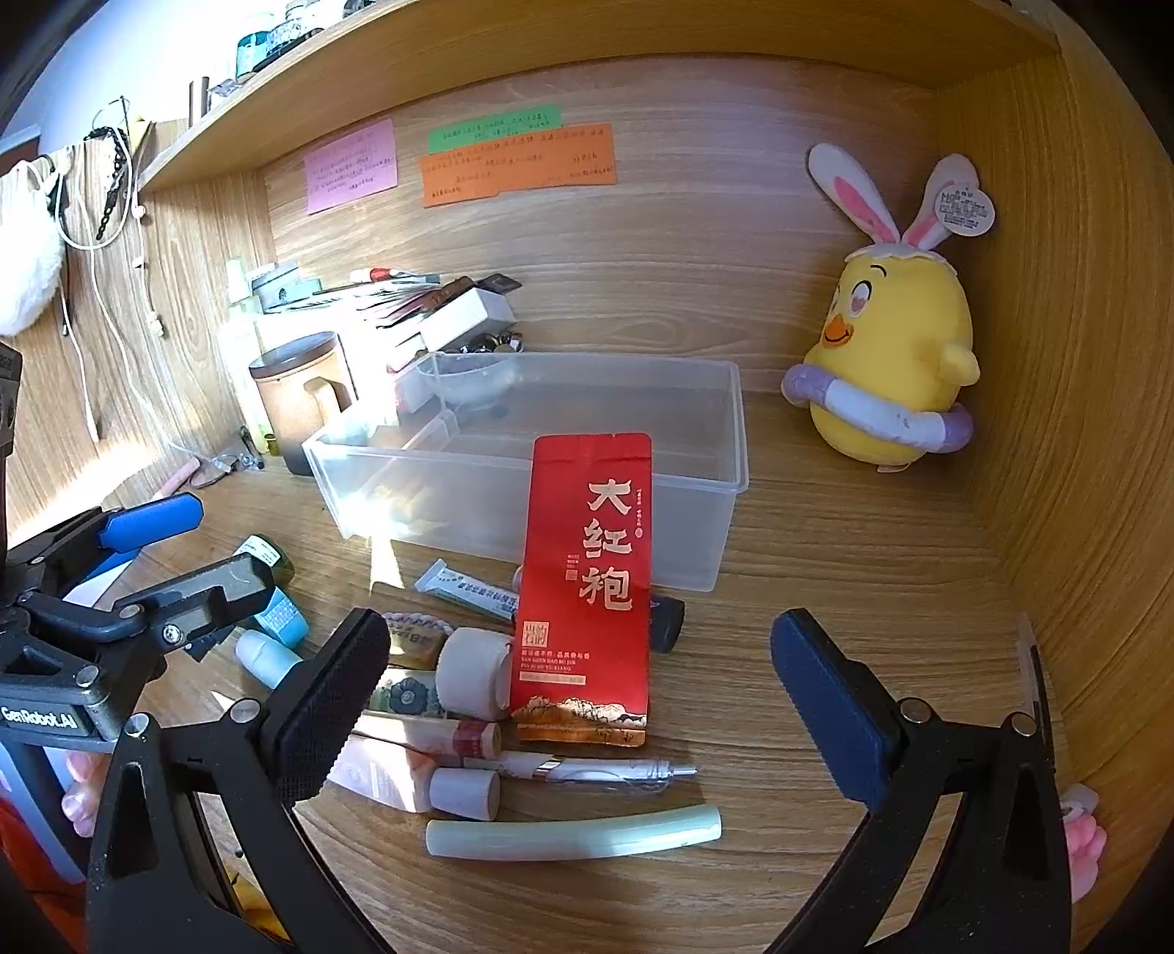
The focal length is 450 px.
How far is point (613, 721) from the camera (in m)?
0.158
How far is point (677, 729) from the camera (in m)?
0.171
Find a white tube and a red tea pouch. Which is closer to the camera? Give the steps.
White tube: at (621, 836), depth ≈ 12.4 cm
Red tea pouch: at (580, 643), depth ≈ 17.1 cm
Depths: 12.4 < 17.1
Closer to the camera: white tube
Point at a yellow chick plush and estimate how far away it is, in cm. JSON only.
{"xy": [894, 356], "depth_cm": 23.9}
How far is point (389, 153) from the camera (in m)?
0.367
